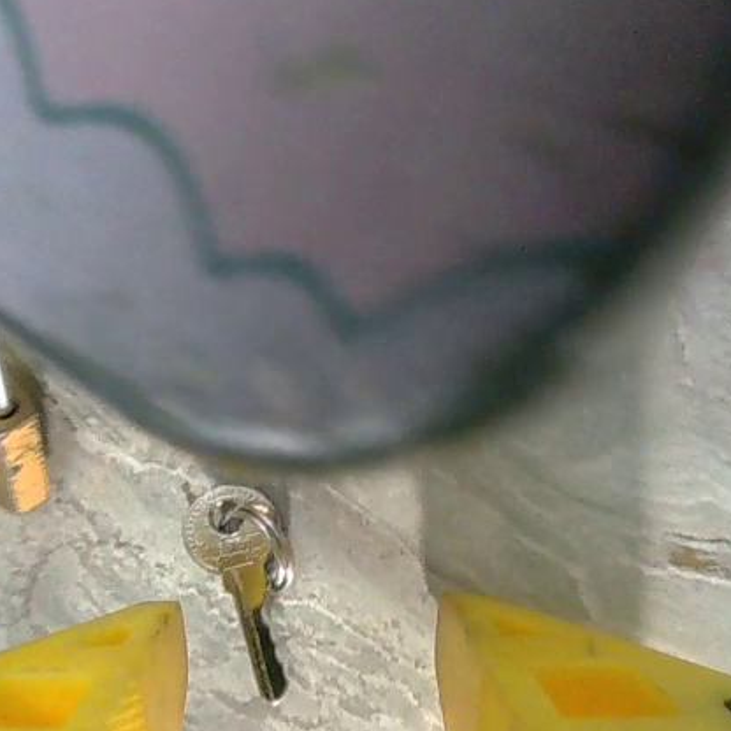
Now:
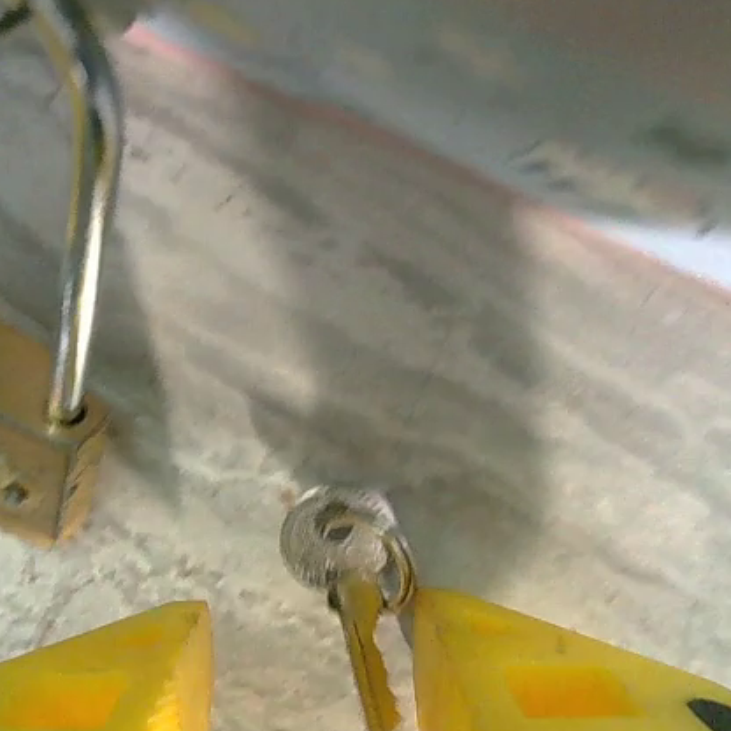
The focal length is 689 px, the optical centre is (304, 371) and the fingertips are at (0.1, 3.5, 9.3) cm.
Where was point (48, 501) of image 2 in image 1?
out of view
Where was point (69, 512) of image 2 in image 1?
[18, 487]
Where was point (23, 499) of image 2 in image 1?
out of view
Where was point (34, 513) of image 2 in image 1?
out of view
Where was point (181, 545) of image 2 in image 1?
[116, 521]
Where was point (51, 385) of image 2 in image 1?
out of view
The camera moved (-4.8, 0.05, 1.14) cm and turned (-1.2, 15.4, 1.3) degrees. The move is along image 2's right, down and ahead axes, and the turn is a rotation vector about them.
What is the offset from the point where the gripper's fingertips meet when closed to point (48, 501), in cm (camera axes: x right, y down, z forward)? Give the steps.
In image 1: out of view, so can't triangulate
Depth by eye ≈ 8.8 cm
Right of the camera = (x − centre x) × depth / focal length = (48 − 304) × 8.8 / 689 = -3.3 cm
Down from the camera = (y − centre y) × depth / focal length = (501 − 371) × 8.8 / 689 = 1.7 cm
From the fingertips = (right, down, depth) − fingertips = (-3.3, 1.7, 8.8) − (0.1, 3.5, 9.3) = (-3.4, -1.8, -0.5) cm
Would closing now pinch that exact spot? no
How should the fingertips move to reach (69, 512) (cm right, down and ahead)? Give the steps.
In image 1: (18, 487)
Lens distortion: small
Corrected for the turn = (18, 487) rotated by (1.2, -15.4, -1.3) degrees = (-228, 500)
Disparity in x = -228 − 69 = -297 px
Pixels from centre = -228 − 304 = -532 px
Depth = (focal length × move right − pixels from centre × move ahead) / disparity = (689 × (-4.8) − (-532) × 1.14) / (-297) = (-3307.2 − (-606.48)) / (-297) = -2700.72 / (-297) = 9.1 cm
Right of the camera = (x − centre x) × depth / focal length = (69 − 304) × 9.1 / 689 = -3.1 cm
Down from the camera = (y − centre y) × depth / focal length = (512 − 371) × 9.1 / 689 = 1.9 cm
From the fingertips = (right, down, depth) − fingertips = (-3.1, 1.9, 9.1) − (0.1, 3.5, 9.3) = (-3.2, -1.6, -0.2) cm
Would closing now pinch that exact spot? maybe
